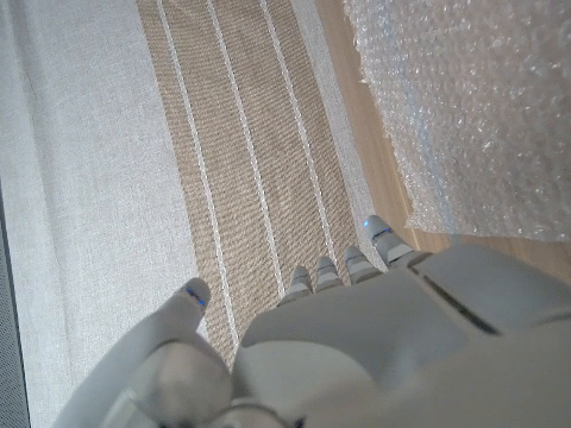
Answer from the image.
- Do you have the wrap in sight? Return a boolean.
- True
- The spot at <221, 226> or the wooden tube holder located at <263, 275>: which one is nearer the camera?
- No wooden tube holder in this image
